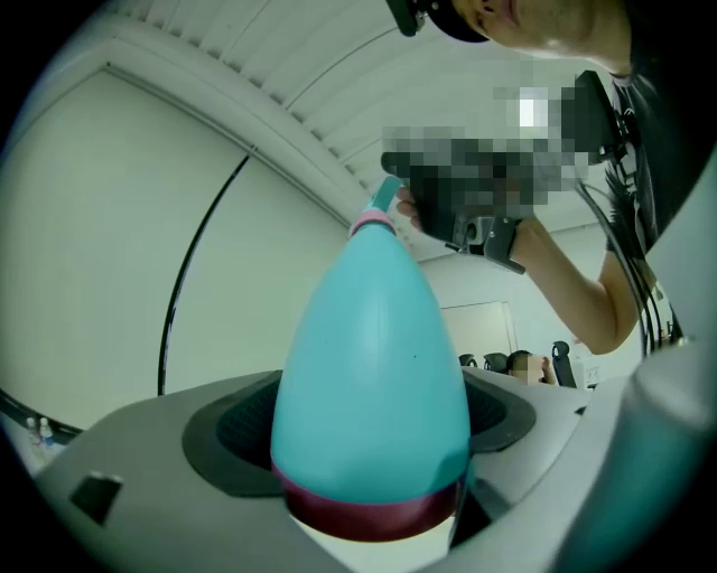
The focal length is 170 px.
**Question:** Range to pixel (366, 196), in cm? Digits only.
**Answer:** 205.0

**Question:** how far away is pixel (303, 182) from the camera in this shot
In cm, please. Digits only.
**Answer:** 155.6

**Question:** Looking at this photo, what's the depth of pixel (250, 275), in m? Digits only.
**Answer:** 1.045

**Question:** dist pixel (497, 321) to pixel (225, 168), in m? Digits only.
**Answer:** 3.260

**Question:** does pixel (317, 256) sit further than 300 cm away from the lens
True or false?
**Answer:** false

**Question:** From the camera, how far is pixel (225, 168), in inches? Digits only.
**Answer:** 36.7

